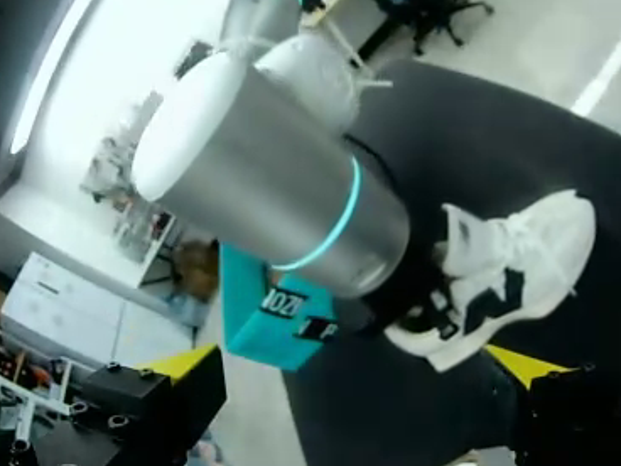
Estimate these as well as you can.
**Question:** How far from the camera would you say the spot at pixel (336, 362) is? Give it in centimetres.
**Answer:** About 59 centimetres.

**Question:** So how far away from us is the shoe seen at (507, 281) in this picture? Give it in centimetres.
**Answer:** Its depth is about 33 centimetres.

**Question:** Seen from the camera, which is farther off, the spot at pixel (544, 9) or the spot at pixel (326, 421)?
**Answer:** The spot at pixel (544, 9) is the more distant one.

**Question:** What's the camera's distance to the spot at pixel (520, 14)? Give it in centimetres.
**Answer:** About 164 centimetres from the camera.

